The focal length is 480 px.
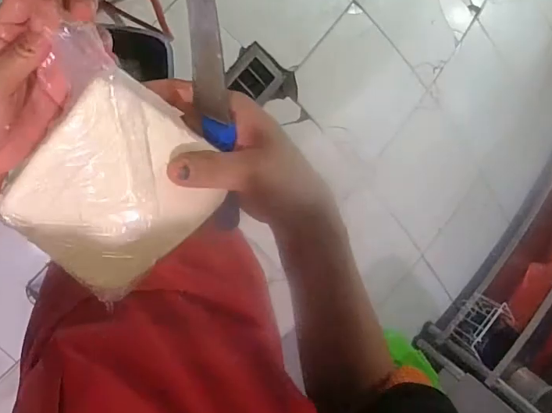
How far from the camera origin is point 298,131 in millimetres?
1515

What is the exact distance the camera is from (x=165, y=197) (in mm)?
296

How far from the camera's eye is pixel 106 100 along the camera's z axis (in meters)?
0.248

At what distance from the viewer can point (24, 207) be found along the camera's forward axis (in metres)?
0.275

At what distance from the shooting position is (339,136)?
155.9 centimetres

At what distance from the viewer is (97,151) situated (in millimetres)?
264

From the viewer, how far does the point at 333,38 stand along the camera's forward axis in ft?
4.864

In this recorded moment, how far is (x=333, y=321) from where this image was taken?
38.9cm

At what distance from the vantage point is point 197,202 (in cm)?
30.7

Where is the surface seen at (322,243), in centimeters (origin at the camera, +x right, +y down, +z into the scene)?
(3.7, 2.8, 36.7)

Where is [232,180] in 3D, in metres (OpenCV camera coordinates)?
(-0.027, -0.016, 0.300)
